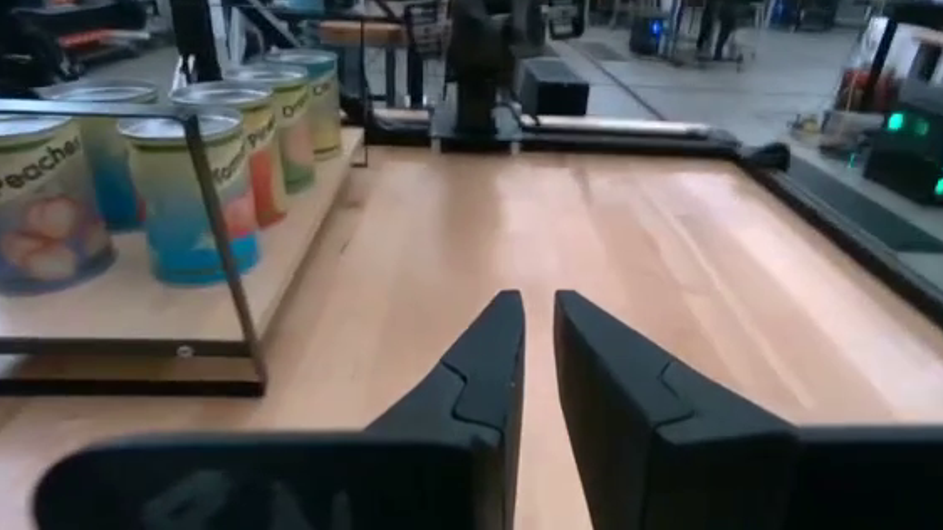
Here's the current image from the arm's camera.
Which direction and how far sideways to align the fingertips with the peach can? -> Left 11.0 in.
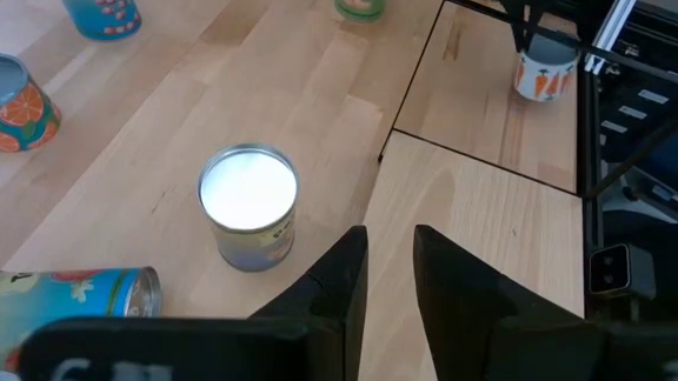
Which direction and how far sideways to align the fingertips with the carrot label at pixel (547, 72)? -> Right 8.4 in.
